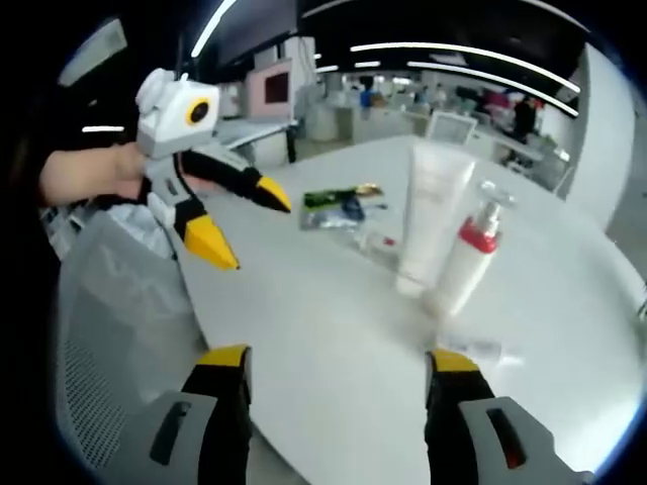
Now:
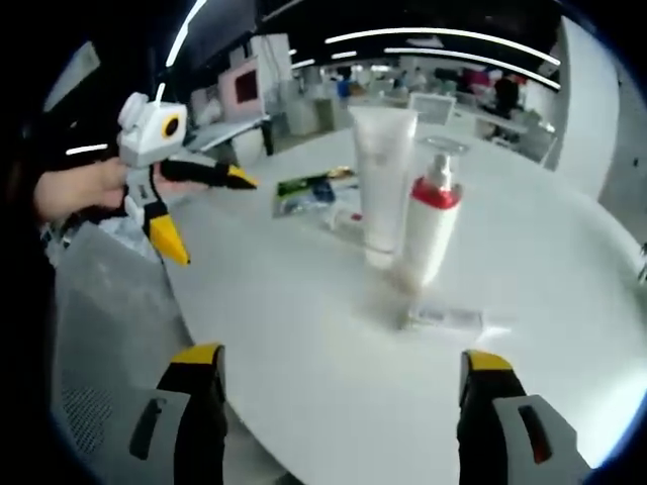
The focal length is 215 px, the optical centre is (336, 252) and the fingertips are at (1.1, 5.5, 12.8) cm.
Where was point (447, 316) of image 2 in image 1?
[471, 346]
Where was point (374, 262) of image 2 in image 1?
[404, 288]
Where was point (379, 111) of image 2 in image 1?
[438, 151]
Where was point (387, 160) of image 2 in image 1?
[441, 199]
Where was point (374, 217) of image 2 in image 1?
[415, 249]
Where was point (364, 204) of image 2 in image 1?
[407, 235]
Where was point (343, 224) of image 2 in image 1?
[375, 247]
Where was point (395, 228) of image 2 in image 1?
[433, 261]
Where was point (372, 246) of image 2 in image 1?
[405, 273]
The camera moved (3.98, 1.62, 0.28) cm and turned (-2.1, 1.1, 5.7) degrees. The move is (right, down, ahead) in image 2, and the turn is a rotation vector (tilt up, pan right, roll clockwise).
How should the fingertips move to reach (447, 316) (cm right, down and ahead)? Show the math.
In image 1: (471, 346)
Lens distortion: too large to triangulate
Estimated depth ≈ 18.4 cm
Right of the camera ≈ 10.9 cm
Down from the camera ≈ 6.2 cm
From the fingertips = (right, down, depth) - fingertips = (10.9, 6.2, 18.4) - (1.1, 5.5, 12.8) = (9.8, 0.7, 5.6) cm
Between the fingers? no
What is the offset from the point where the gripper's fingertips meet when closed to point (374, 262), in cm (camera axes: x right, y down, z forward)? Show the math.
In image 1: (404, 288)
Lens distortion: too large to triangulate
Estimated depth ≈ 26.2 cm
Right of the camera = (x - centre x) × depth / focal length = (374 - 336) × 26.2 / 215 = 4.6 cm
Down from the camera = (y - centre y) × depth / focal length = (262 - 252) × 26.2 / 215 = 1.2 cm
From the fingertips = (right, down, depth) - fingertips = (4.6, 1.2, 26.2) - (1.1, 5.5, 12.8) = (3.5, -4.3, 13.4) cm
Between the fingers? no
